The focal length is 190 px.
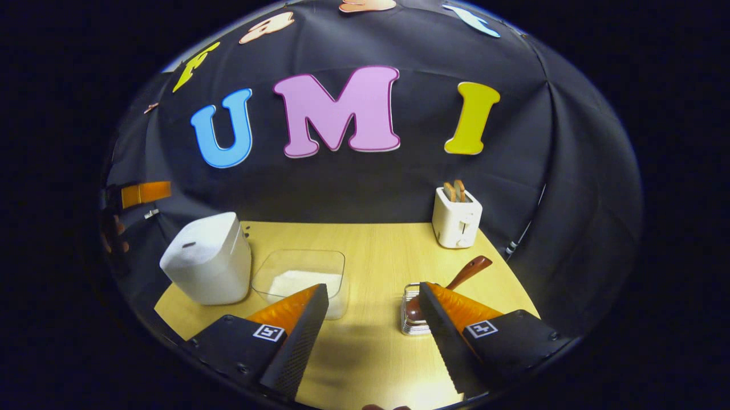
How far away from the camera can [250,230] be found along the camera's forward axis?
2.286 ft

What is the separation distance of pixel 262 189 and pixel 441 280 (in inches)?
27.12

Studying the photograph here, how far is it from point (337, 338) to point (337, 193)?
1.636 feet

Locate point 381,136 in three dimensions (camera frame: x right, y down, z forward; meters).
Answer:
(0.041, -0.234, 0.472)

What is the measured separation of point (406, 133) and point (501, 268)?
1.730 ft

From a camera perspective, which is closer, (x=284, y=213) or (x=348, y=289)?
(x=348, y=289)

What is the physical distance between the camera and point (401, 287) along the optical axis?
0.42m

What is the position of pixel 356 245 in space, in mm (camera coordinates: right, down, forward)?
(-34, 133, 601)

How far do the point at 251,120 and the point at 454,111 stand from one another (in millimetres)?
613

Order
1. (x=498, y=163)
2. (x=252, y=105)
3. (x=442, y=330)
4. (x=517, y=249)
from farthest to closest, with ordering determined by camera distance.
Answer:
(x=517, y=249) → (x=498, y=163) → (x=252, y=105) → (x=442, y=330)

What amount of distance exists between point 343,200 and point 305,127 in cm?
31.1

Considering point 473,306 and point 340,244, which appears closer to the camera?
point 473,306

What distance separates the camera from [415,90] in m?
0.38

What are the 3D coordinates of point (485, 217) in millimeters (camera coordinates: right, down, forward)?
(478, 35, 623)

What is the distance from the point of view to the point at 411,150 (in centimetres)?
51.2

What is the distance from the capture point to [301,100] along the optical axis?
394mm

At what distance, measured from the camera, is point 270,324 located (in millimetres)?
75

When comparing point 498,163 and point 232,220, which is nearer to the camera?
point 232,220

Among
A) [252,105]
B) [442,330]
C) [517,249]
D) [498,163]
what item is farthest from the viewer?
[517,249]

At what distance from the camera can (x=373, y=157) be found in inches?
20.90

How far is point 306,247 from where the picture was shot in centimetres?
59.4

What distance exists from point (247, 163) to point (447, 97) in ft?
2.25

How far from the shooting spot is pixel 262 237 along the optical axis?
2.133 feet
